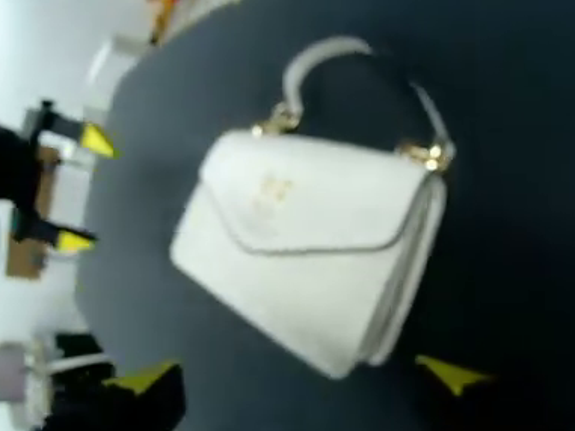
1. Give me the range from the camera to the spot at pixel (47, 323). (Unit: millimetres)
I'd say 2119 mm.
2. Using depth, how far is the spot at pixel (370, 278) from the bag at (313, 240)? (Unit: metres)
Close to 0.043 m.
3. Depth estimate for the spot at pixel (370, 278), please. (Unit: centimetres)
It's about 16.6 cm away.
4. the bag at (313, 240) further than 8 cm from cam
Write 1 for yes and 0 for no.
1
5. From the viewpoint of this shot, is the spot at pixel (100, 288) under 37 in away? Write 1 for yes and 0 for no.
1
